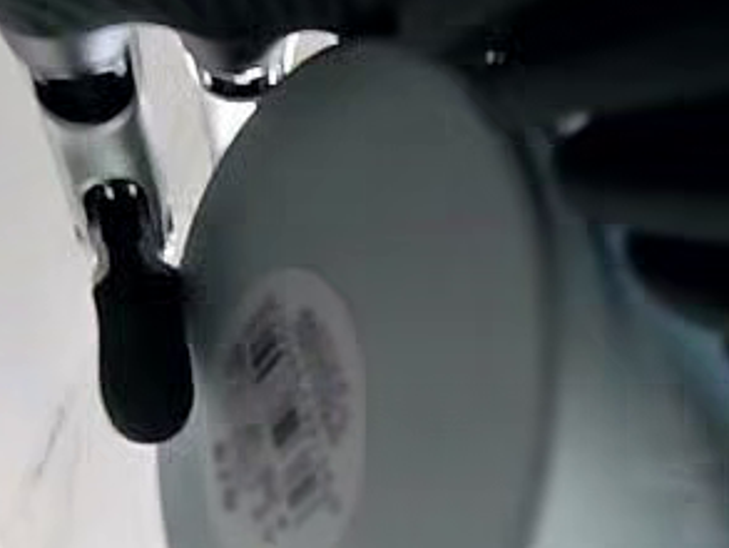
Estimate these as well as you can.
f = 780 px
Please report the distance between the lens and the spot at pixel 65,110.
approximately 12.5 cm

Please report the distance between the lens and the spot at pixel 491,125.
approximately 7.3 cm

Please report the distance between the lens and the spot at pixel 95,245.
approximately 12.6 cm

